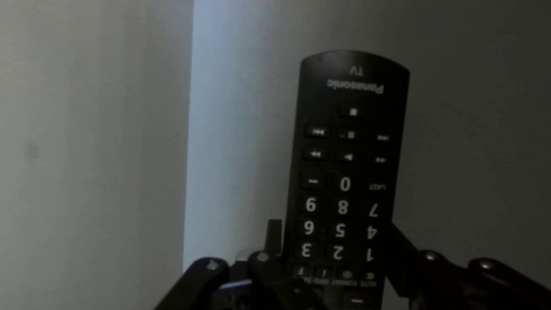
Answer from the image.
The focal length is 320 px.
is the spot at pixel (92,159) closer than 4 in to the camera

No

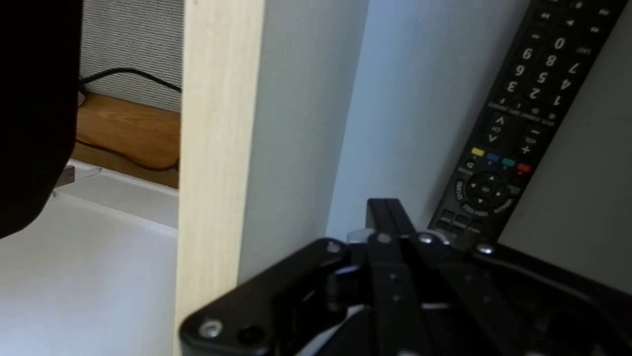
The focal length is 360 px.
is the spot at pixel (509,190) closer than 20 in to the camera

Yes

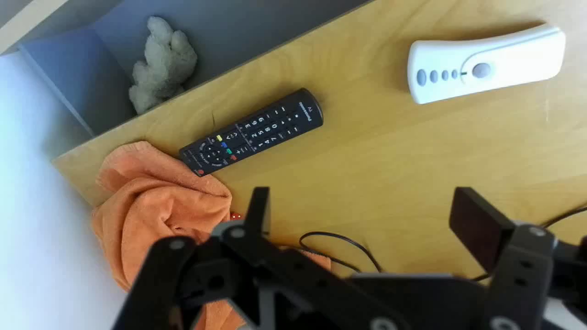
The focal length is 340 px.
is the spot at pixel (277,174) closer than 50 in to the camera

Yes

